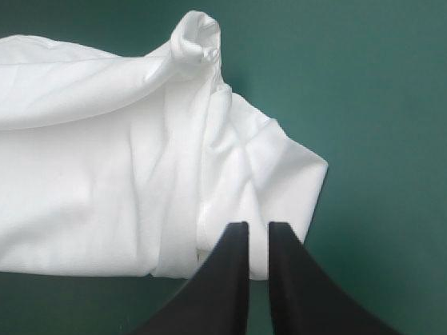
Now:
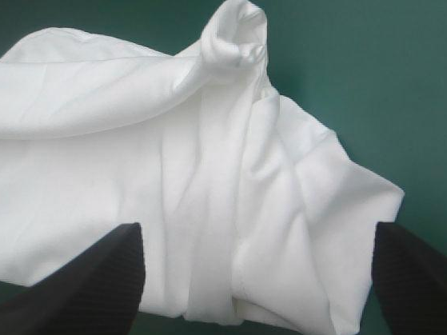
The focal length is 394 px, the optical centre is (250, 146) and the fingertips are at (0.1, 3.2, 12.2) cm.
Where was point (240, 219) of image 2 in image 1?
[202, 185]
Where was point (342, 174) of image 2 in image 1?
[282, 149]
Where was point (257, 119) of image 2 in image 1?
[214, 107]
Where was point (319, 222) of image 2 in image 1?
[264, 188]
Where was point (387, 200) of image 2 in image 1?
[316, 170]
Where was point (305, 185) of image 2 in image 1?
[253, 159]
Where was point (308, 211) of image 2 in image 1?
[256, 180]
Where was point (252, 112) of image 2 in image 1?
[210, 101]
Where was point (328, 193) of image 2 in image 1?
[271, 164]
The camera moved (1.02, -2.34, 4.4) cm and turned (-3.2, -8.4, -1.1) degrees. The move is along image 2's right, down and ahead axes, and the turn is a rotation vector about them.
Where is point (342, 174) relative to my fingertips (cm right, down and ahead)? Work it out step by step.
Match in image 1: (282, 149)
Lens distortion: small
Without the rotation = (282, 149) rotated by (3.2, 8.4, 1.1) degrees = (342, 128)
Shift in y = 128 − 174 = -46 px
Pixels from centre = 128 − 146 = -18 px
Depth = (focal length × move down − pixels from centre × move ahead) ÷ shift = (394 × (-2.34) − (-18) × 4.4) ÷ (-46) = (-921.96 − (-79.2)) ÷ (-46) = -842.76 ÷ (-46) = 18.3 cm
Right of the camera = (x − centre x) × depth ÷ focal length = (342 − 250) × 18.3 ÷ 394 = 4.3 cm
Down from the camera = (y − centre y) × depth ÷ focal length = (174 − 146) × 18.3 ÷ 394 = 1.3 cm
Offset = (right, down, depth) − fingertips = (4.3, 1.3, 18.3) − (0.1, 3.2, 12.2) = (4.2, -1.9, 6.1) cm
If I closed now, would that point be between the fingertips? no
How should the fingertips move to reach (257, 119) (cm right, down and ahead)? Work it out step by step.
Match in image 1: (214, 107)
Lens distortion: small
Without the rotation = (214, 107) rotated by (3.2, 8.4, 1.1) degrees = (273, 85)
Shift in y = 85 − 119 = -34 px
Pixels from centre = 85 − 146 = -61 px
Depth = (focal length × move down − pixels from centre × move ahead) ÷ shift = (394 × (-2.34) − (-61) × 4.4) ÷ (-34) = (-921.96 − (-268.4)) ÷ (-34) = -653.56 ÷ (-34) = 19.2 cm
Right of the camera = (x − centre x) × depth ÷ focal length = (257 − 250) × 19.2 ÷ 394 = 0.3 cm
Down from the camera = (y − centre y) × depth ÷ focal length = (119 − 146) × 19.2 ÷ 394 = -1.3 cm
Offset = (right, down, depth) − fingertips = (0.3, -1.3, 19.2) − (0.1, 3.2, 12.2) = (0.2, -4.5, 7.0) cm
If I closed now, would that point be between the fingertips? no
